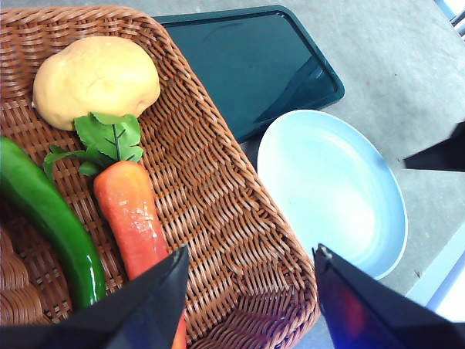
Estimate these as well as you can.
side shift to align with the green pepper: Left by 14.4 centimeters.
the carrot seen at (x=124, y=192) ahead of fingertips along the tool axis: 11.0 centimeters.
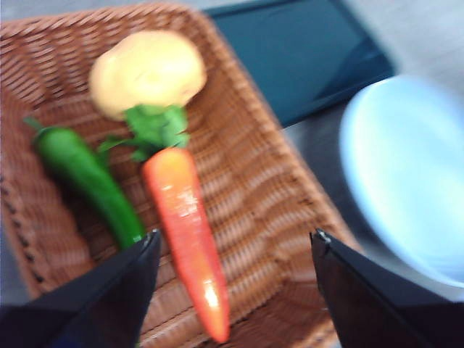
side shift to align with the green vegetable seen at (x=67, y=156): Left by 12.1 centimeters.
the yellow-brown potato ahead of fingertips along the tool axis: 14.9 centimeters.
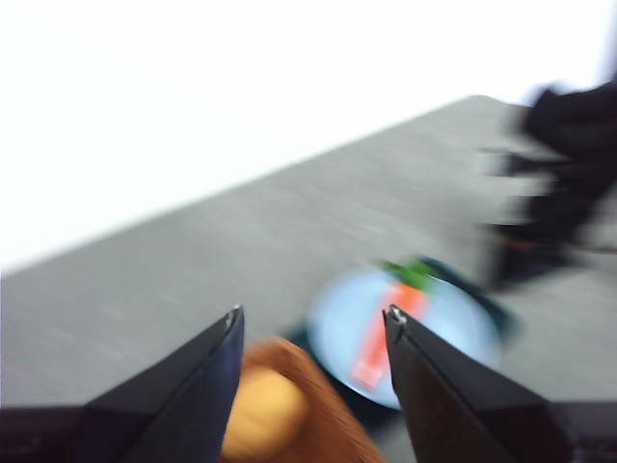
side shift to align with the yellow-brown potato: Left by 4.2 centimeters.
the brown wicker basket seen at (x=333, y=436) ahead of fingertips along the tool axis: 20.7 centimeters.
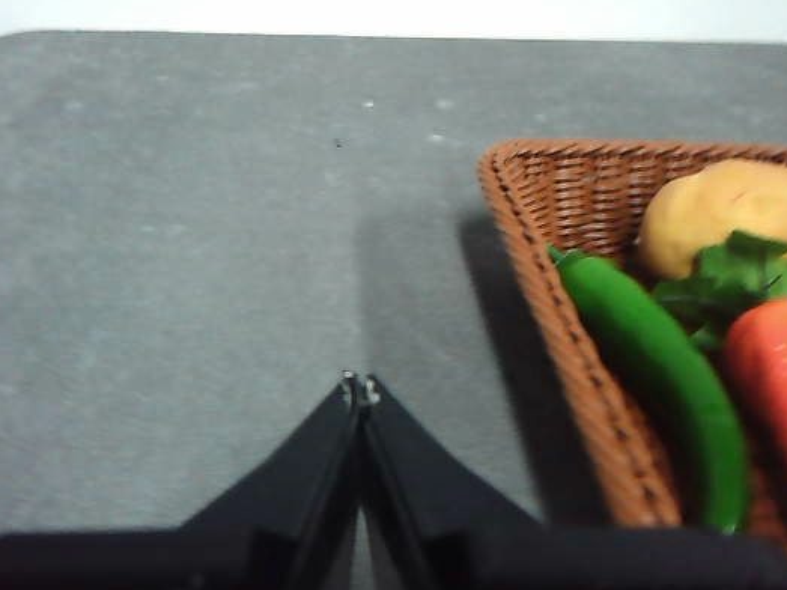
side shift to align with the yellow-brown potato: Right by 18.2 centimeters.
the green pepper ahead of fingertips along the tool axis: 13.3 centimeters.
